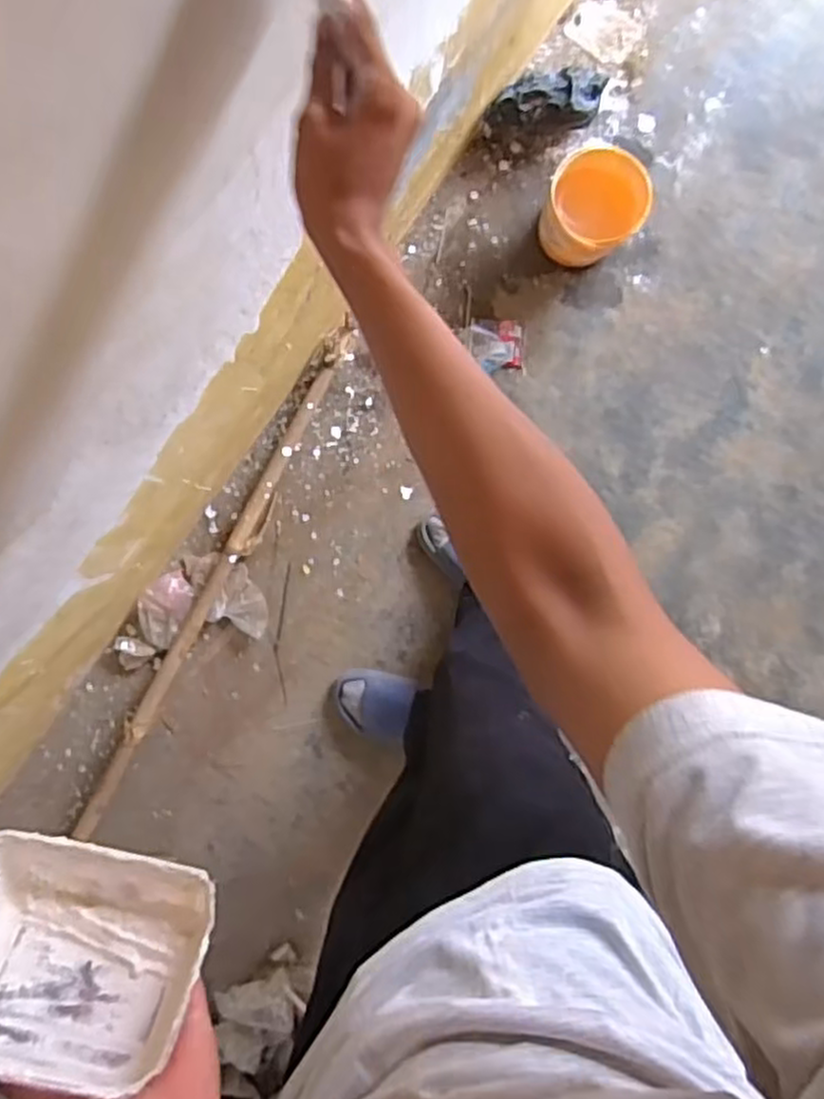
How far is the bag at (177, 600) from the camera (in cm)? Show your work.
Opposite edges: (134, 608), (268, 608)
Real size ~ 25.6 cm
Apparent size = 268 - 134 = 134 px
Focal length ~ 760 px
Depth = focal length * real size / apparent size = 760 * 25.6 / 134 = 145.2 cm
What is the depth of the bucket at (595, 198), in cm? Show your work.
Opposite edges: (594, 142), (593, 264)
Real size ~ 21.3 cm
Apparent size = sqrt((594 - 593)**2 + (264 - 142)**2) = 122 px
Depth = focal length * real size / apparent size = 760 * 21.3 / 122 = 132.7 cm
